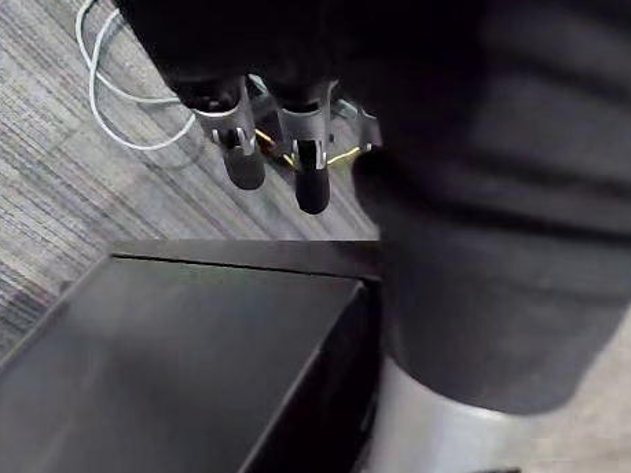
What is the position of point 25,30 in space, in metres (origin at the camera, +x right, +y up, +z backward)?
(-0.355, 0.253, -0.565)

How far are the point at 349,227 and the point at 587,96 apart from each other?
32.19 inches

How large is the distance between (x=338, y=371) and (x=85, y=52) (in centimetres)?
63.7

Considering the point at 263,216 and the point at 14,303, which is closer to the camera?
the point at 14,303

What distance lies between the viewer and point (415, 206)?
0.06 m

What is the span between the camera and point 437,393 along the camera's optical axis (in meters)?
0.06

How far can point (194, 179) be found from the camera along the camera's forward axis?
67.5cm

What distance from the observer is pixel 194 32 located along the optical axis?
0.08 meters

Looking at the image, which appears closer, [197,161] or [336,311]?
[336,311]

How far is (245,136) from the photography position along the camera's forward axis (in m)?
0.16

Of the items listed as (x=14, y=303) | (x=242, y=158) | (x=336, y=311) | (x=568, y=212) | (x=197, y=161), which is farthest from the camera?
(x=197, y=161)

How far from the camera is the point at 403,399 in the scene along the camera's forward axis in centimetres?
7.0

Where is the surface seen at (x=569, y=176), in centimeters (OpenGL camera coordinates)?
(3.0, 0.7, -4.6)

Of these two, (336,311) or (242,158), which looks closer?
(336,311)

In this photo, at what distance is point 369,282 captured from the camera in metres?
0.12

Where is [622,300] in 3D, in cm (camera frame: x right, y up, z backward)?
(4.0, -0.8, -4.9)

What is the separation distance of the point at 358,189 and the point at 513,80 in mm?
31

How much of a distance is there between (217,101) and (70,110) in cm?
54.9

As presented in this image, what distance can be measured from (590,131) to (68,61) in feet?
2.23

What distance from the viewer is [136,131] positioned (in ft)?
2.07

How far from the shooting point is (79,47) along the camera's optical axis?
0.59m

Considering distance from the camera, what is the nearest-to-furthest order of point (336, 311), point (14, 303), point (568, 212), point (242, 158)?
point (568, 212) < point (336, 311) < point (242, 158) < point (14, 303)

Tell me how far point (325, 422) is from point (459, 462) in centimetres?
5.0
